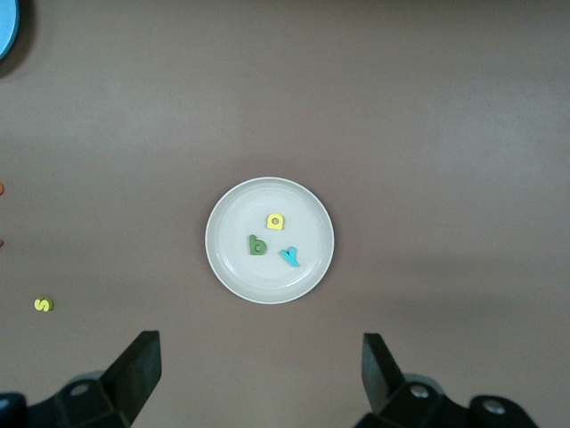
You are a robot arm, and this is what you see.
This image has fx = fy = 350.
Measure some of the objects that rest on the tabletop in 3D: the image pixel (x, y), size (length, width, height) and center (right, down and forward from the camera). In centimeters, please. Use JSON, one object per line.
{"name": "white plate", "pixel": [268, 240], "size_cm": [19.5, 19.3, 1.9], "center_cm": [-2.4, 4.3, 54.6]}

